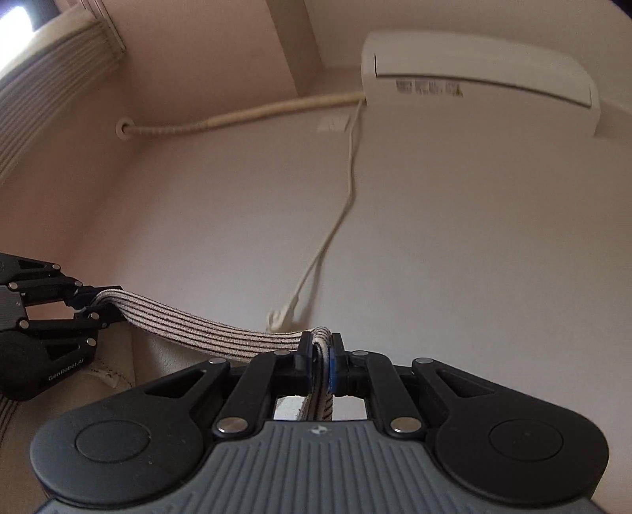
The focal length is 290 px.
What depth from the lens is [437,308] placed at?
1.050ft

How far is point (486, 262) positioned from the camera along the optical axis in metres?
0.32

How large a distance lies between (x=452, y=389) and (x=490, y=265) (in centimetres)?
30.7

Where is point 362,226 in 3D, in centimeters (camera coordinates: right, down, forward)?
(7.6, -6.0, 40.8)

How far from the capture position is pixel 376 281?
0.36 meters

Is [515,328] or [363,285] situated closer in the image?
[515,328]

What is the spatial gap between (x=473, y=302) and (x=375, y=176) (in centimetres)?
24.9

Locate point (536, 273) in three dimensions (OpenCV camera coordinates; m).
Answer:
(0.288, 0.005, 0.286)

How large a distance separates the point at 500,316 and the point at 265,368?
0.31 metres

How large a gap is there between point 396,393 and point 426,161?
1.464 feet

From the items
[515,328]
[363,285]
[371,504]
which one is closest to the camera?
[371,504]

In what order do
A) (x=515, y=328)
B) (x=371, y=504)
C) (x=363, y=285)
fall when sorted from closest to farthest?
(x=371, y=504), (x=515, y=328), (x=363, y=285)

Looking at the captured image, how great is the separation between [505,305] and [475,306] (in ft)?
0.13

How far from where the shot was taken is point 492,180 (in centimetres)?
37.2

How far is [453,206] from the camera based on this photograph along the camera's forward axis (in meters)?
0.37

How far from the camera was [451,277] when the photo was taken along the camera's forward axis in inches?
12.98

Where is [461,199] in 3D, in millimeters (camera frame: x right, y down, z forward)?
(220, -100, 371)

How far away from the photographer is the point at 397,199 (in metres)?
0.41

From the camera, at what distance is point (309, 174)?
495mm

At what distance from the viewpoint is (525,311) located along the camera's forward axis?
0.899 feet

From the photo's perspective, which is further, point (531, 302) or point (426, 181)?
point (426, 181)

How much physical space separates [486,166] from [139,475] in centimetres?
51.9
